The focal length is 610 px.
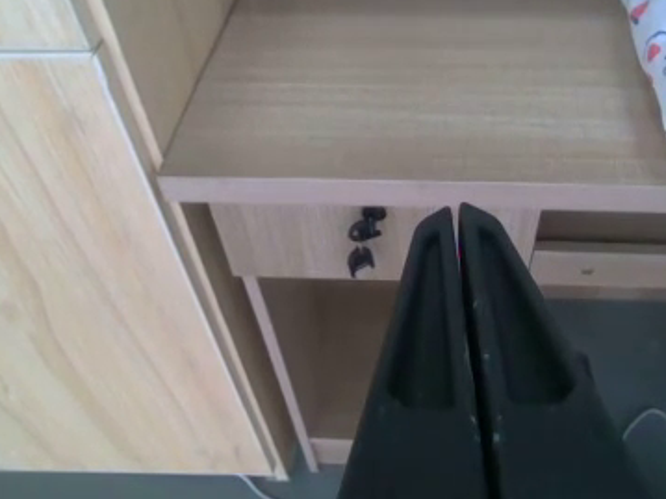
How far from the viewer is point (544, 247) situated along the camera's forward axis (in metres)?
0.542

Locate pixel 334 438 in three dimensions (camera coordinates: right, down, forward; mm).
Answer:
(5, 287, 932)

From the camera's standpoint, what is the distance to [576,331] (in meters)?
1.143

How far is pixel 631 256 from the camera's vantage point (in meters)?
0.533

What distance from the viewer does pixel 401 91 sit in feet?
1.818

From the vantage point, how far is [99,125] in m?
0.469

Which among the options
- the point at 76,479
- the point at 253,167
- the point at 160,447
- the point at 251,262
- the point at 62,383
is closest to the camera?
the point at 253,167

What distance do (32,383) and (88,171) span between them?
0.387 meters

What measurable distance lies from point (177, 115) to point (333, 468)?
26.69 inches

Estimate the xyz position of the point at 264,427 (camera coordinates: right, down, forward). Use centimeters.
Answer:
(-9.0, 24.2, 84.7)

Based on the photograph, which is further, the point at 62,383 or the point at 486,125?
the point at 62,383

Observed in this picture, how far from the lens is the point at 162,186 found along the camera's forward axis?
19.94 inches

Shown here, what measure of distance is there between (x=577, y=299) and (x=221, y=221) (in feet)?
2.879

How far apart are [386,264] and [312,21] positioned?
27.0 cm

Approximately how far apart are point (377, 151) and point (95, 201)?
0.234 metres

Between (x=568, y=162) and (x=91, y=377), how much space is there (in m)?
0.583

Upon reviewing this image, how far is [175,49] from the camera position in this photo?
534mm

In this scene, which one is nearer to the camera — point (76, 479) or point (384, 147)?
point (384, 147)

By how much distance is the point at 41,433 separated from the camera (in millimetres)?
879

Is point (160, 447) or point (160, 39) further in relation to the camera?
point (160, 447)

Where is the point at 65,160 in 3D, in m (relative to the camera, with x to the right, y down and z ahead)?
(-0.202, -0.067, 0.499)

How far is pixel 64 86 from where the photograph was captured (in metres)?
0.447

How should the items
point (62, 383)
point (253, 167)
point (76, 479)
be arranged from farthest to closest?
point (76, 479) > point (62, 383) > point (253, 167)
